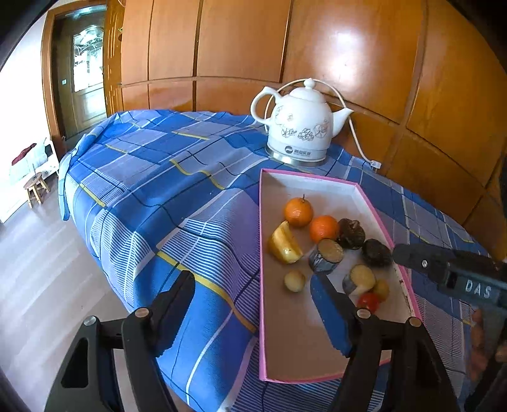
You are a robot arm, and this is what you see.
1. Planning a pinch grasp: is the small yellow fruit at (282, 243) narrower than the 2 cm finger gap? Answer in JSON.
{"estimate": false}
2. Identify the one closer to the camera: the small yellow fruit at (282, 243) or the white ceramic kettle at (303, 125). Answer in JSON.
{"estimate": "small yellow fruit"}
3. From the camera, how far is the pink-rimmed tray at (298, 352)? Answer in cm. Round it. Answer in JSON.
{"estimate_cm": 15}
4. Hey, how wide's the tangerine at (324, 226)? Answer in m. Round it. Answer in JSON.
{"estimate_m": 0.03}
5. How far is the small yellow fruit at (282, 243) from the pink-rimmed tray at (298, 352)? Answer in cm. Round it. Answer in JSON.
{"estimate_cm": 11}
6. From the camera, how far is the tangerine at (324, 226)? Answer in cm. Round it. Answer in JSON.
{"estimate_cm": 22}
